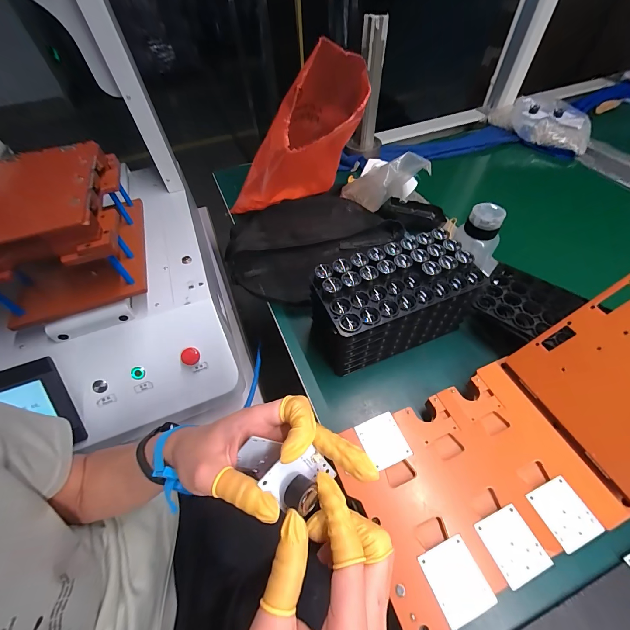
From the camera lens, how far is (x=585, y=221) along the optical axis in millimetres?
802

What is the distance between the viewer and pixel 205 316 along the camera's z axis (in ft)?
1.666

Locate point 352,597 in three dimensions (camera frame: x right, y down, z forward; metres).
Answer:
(0.020, 0.152, 0.158)

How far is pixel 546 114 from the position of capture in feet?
2.418

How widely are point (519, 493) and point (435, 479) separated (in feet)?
0.253

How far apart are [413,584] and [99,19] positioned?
33.92 inches

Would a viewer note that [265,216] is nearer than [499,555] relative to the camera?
No

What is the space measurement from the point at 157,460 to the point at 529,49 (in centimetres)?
116.3

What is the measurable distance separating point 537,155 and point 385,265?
0.697m

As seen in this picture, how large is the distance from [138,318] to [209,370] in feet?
0.471

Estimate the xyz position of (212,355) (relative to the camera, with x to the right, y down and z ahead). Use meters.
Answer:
(-0.180, 0.071, 0.513)

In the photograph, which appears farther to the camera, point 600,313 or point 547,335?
point 547,335

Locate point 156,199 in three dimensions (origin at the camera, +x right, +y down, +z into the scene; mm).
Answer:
(-386, -283, 716)

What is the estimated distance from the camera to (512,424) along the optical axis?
0.319 metres

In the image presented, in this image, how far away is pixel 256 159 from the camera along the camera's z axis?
47.8 cm

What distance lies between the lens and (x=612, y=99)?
0.846 metres

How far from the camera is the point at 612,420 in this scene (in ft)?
0.913

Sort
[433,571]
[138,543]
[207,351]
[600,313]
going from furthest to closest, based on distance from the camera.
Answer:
[207,351], [138,543], [600,313], [433,571]

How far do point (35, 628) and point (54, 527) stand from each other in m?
0.075

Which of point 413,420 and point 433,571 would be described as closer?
point 433,571

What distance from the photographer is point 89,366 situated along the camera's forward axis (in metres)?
0.474

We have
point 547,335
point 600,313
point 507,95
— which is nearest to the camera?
point 600,313

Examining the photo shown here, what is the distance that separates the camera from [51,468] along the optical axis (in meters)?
0.300
